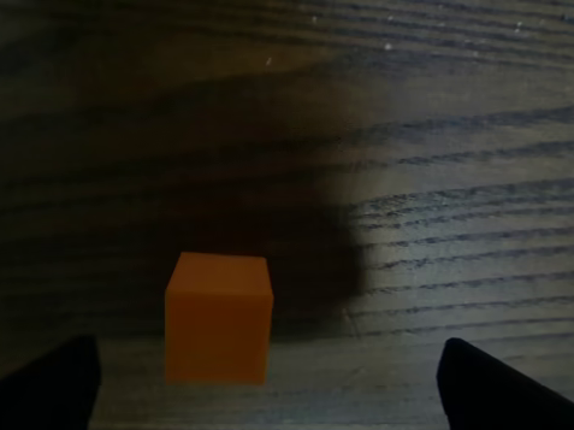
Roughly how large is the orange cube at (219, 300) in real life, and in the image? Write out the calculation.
Real size ~ 3.4 cm
Edges: (218, 382), (220, 255)
Size in pixels = sqrt((220 - 218)**2 + (382 - 255)**2) = 127 px
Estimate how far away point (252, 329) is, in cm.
9.5
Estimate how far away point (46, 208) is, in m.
0.11
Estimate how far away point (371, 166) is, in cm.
11.4
